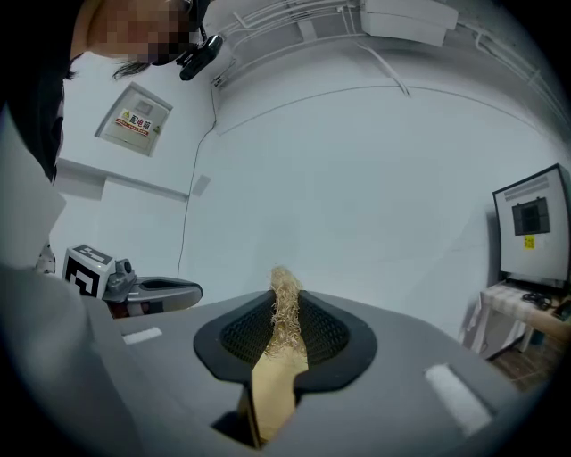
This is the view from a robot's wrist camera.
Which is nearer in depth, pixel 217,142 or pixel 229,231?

pixel 229,231

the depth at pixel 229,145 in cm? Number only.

101.8

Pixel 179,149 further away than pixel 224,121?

no

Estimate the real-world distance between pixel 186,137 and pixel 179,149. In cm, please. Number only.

15.7

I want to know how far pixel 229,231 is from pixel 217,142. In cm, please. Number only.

90.8

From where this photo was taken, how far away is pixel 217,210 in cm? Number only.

97.7

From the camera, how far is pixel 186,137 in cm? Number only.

93.2

